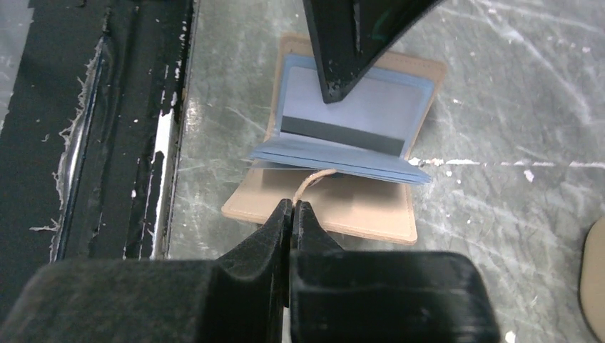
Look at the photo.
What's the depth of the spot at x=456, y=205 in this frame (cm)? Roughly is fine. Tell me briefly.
Estimated at 22 centimeters.

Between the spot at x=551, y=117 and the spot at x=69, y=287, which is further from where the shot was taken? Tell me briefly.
The spot at x=551, y=117.

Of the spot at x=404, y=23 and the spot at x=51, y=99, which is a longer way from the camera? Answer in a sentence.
The spot at x=51, y=99 sits farther back.

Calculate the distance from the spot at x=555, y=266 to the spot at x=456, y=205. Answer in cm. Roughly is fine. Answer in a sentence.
That's roughly 8 centimeters.

